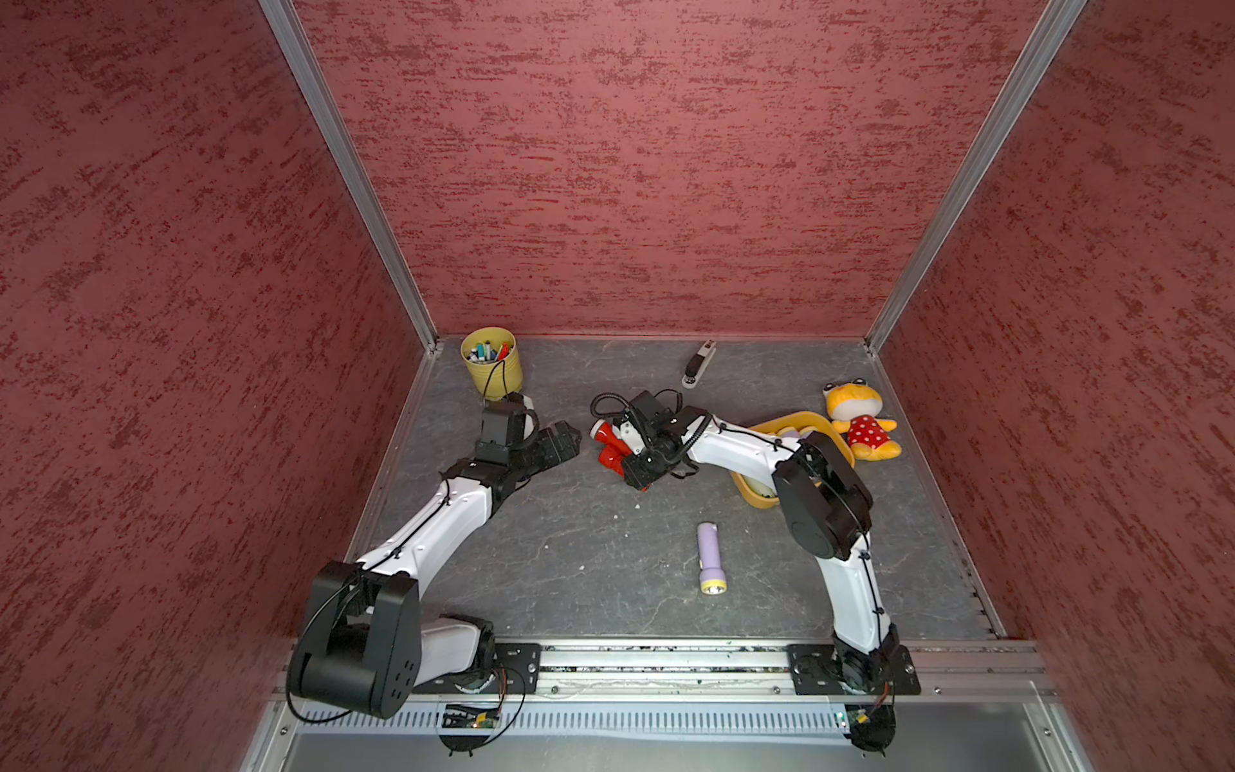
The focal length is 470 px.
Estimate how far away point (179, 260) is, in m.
0.575
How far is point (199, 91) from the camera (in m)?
0.600
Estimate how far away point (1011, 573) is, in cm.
83.0
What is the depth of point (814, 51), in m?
0.757
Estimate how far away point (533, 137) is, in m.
0.861
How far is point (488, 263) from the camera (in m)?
1.087
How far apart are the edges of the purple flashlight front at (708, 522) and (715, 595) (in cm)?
12.7
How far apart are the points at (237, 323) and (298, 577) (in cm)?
43.6
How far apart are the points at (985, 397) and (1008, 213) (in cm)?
33.6
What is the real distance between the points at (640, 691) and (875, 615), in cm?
38.2
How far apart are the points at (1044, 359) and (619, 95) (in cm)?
83.5
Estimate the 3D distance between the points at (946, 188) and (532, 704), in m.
1.221
